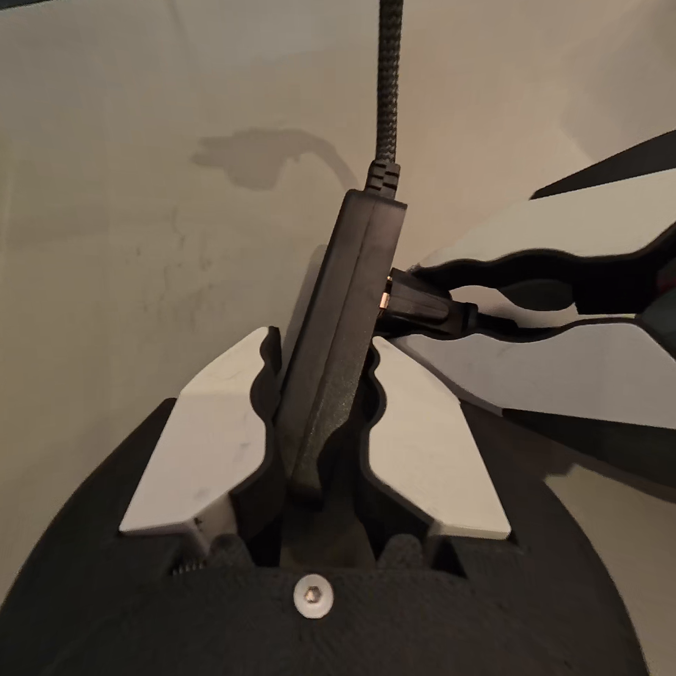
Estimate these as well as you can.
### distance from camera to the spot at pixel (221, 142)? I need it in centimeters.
about 19.5 cm

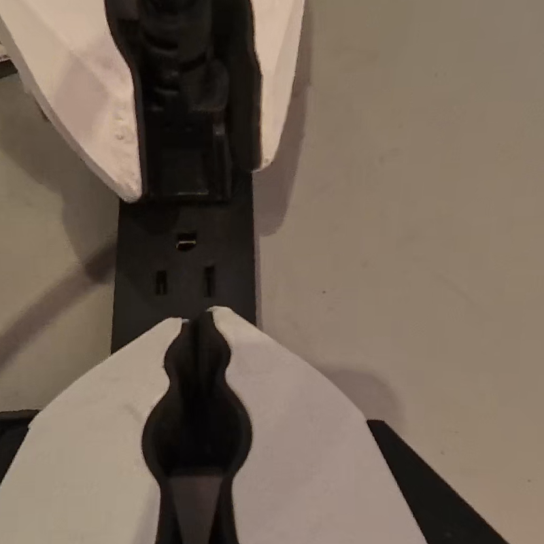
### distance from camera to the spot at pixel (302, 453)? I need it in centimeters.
about 8.9 cm

